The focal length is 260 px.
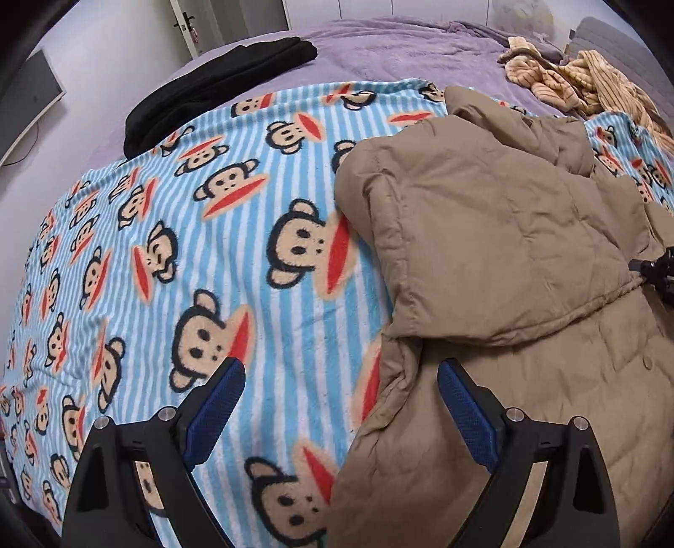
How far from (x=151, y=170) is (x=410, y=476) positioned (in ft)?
1.448

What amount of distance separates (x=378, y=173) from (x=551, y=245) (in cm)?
13.5

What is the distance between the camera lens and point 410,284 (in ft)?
0.432

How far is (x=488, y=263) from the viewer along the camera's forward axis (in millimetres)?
134

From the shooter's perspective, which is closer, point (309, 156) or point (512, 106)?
point (309, 156)

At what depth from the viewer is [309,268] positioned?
186mm

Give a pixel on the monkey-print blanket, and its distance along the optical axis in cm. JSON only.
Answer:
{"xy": [177, 236], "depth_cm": 20.7}

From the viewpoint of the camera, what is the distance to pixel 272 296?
0.178m

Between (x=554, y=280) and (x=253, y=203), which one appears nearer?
(x=554, y=280)

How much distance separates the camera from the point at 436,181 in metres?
0.160

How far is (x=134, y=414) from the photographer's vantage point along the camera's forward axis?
0.144 m

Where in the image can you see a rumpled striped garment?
[581, 84]

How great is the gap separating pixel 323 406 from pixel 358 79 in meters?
0.481

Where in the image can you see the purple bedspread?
[379,51]

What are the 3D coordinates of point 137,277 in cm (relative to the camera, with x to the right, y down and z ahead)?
(-19.6, -1.0, 19.5)

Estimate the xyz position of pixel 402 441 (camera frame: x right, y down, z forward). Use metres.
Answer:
(0.031, 0.077, 0.111)

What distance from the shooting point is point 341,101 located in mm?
281

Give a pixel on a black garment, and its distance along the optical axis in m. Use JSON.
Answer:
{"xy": [219, 89], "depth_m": 0.347}

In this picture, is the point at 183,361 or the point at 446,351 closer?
the point at 446,351

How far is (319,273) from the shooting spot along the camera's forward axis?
184 mm

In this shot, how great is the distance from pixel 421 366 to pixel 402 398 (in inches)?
0.85
